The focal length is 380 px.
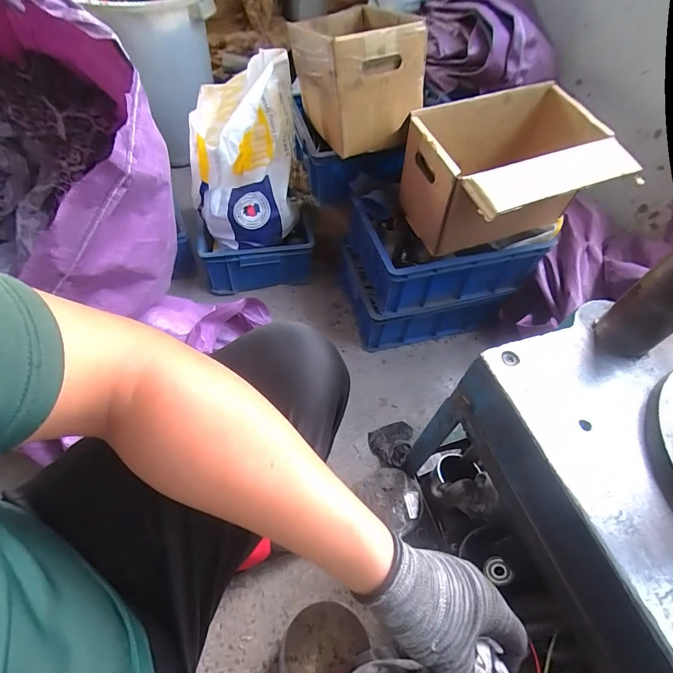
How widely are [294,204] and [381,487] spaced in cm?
76.9

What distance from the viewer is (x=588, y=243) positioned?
84.3 cm

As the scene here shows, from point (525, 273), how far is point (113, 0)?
51.44 inches

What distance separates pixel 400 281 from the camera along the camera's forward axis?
770 mm

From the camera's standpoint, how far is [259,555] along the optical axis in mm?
640

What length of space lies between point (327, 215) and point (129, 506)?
824 mm

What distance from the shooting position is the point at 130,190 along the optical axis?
0.471 metres

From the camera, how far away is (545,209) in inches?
30.42

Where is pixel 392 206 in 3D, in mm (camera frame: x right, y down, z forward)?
(129, -299, 867)

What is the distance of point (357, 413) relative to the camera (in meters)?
0.856

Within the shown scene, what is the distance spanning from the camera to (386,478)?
72.5 centimetres

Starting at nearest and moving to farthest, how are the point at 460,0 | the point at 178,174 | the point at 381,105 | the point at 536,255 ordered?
the point at 381,105 < the point at 536,255 < the point at 460,0 < the point at 178,174

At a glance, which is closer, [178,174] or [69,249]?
[69,249]

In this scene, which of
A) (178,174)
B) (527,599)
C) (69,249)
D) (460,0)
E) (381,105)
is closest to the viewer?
(69,249)

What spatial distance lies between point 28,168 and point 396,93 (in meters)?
0.650

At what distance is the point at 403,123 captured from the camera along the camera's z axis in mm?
734

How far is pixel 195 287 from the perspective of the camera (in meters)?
1.032

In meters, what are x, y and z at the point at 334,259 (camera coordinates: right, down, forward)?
(-0.006, -0.214, 1.048)

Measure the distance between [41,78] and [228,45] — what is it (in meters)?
1.114

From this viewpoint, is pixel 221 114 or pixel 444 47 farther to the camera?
pixel 444 47

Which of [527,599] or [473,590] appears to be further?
[527,599]

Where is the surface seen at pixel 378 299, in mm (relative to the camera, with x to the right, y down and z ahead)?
(96, -84, 855)

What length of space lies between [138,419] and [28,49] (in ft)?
2.277
